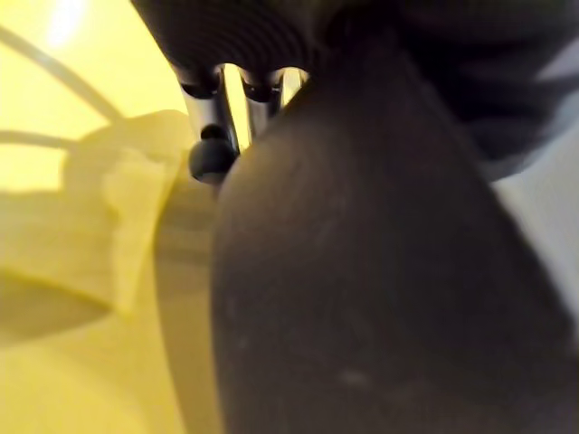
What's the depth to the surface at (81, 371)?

5.3 inches.

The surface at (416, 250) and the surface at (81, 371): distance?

6.4 inches.

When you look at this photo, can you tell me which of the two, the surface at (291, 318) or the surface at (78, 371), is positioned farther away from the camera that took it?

The surface at (78, 371).

